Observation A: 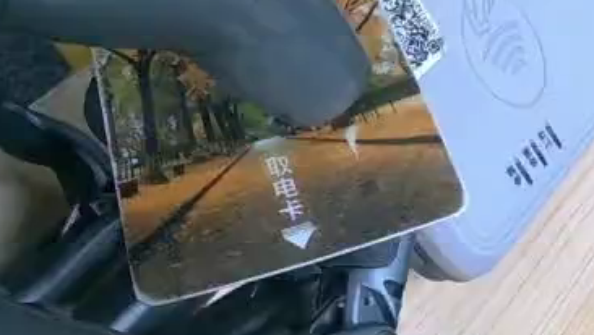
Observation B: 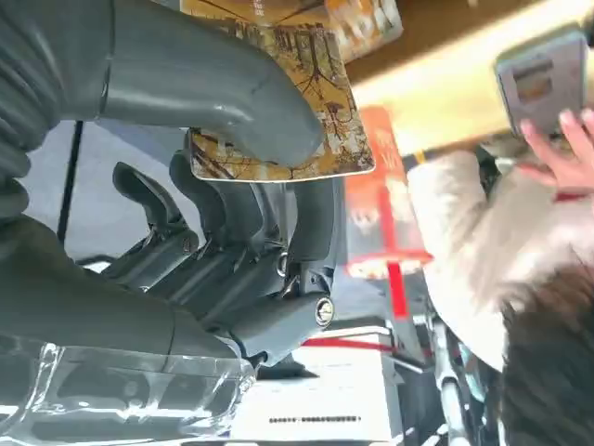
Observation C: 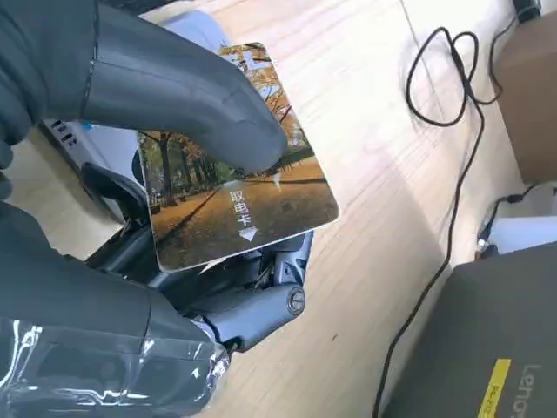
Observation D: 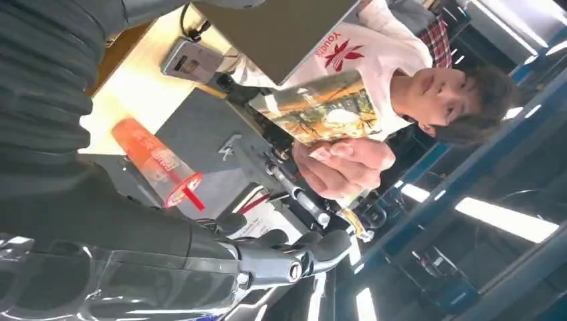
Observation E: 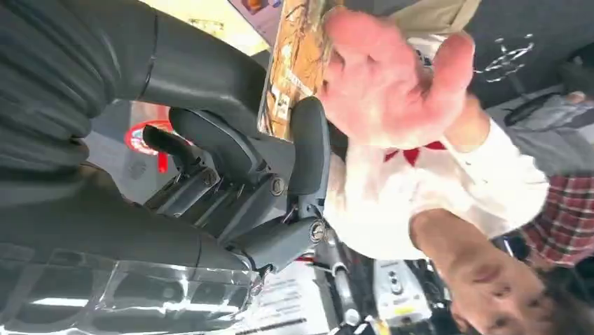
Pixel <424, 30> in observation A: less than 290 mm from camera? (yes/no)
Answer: yes
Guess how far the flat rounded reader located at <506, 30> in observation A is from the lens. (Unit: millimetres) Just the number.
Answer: 188
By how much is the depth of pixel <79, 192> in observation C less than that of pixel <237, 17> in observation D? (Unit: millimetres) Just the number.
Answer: 177
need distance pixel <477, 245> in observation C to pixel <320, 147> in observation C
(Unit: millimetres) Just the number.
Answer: 337
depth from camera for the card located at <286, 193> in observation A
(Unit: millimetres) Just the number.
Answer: 124
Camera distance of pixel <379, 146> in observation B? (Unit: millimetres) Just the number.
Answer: 419
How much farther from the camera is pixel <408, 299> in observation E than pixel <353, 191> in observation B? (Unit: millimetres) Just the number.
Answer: 1121
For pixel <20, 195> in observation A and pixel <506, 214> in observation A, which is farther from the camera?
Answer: pixel <506, 214> in observation A
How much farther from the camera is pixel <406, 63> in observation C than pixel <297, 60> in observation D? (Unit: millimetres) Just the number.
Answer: 109
